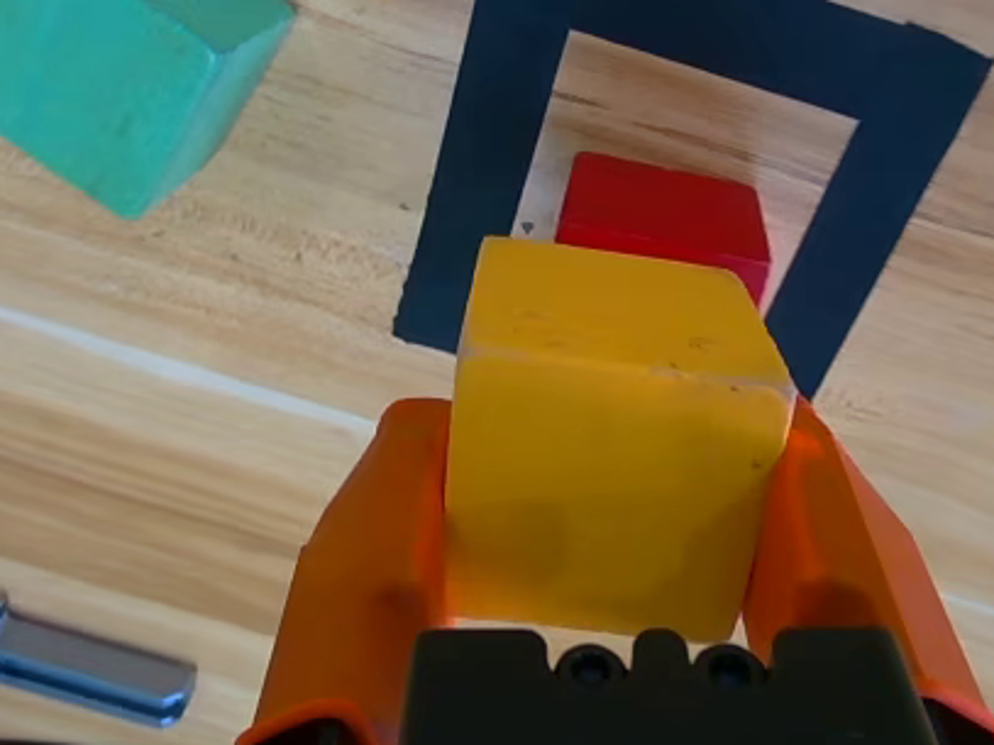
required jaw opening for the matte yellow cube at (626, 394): 0.04 metres
